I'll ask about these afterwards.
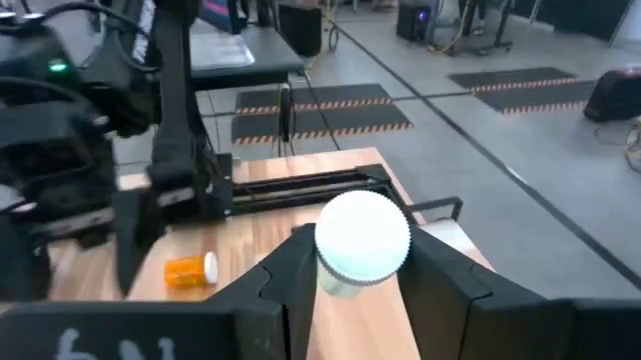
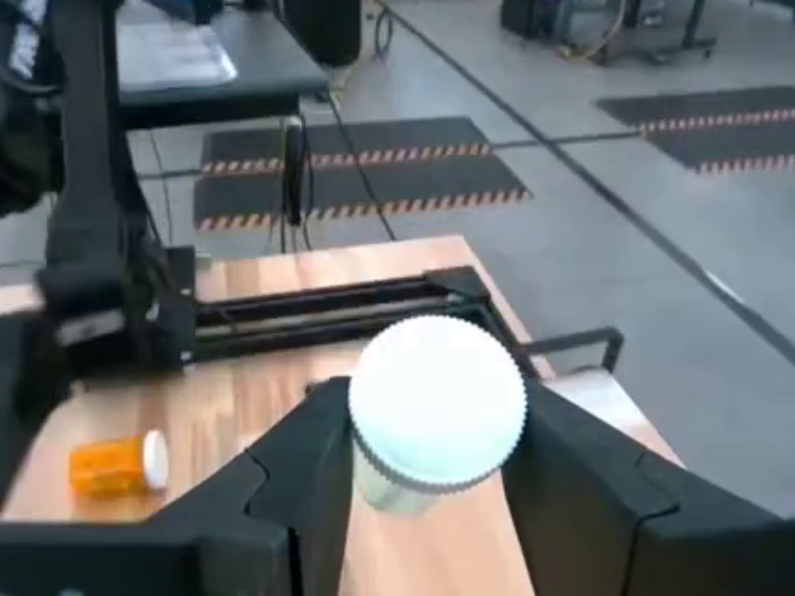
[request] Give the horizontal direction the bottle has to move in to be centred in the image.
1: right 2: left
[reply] 1
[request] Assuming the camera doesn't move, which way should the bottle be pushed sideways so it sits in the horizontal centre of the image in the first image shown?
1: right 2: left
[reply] 1
